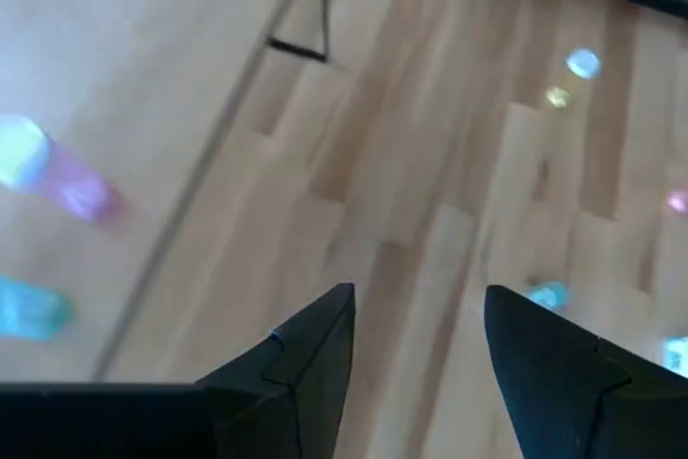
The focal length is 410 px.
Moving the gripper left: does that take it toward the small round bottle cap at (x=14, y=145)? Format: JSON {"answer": true}
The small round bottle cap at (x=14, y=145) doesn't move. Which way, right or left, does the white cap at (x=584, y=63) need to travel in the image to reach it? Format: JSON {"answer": "left"}
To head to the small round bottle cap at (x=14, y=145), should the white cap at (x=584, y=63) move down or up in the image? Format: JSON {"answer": "down"}
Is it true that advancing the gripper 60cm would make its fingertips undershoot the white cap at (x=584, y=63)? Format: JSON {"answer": false}
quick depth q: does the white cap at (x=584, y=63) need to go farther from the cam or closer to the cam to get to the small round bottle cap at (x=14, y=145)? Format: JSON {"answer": "closer"}
